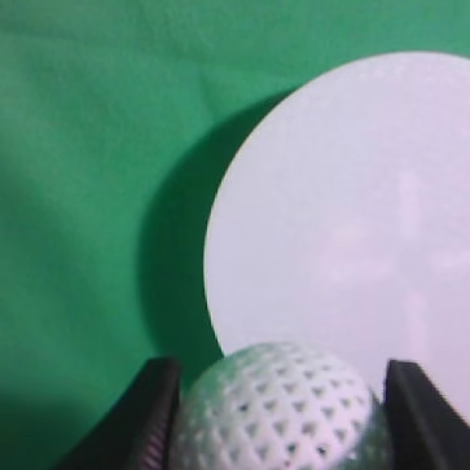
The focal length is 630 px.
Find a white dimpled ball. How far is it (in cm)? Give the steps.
Location: (282, 457)
Edge pixels: (171, 459), (390, 459)
Apparent size = 390 - 171 = 219 px
Real size: about 3.4 cm
Distance from the camera = focal length * real size / apparent size = 630 * 3.4 / 219 = 9.8 cm
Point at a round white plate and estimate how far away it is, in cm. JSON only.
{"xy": [411, 236], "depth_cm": 18.4}
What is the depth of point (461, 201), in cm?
18.3
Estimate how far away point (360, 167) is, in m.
0.181
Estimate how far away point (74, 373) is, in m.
0.198
